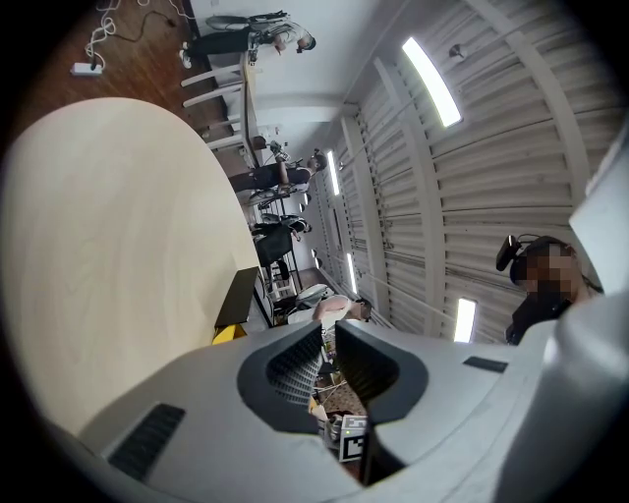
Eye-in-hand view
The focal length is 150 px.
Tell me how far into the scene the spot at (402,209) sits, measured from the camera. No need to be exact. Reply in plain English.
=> Estimated at 2.5 m.
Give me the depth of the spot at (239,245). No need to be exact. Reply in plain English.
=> The spot at (239,245) sits about 0.5 m away.
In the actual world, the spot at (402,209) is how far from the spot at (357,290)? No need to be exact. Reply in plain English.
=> Close to 2.6 m.
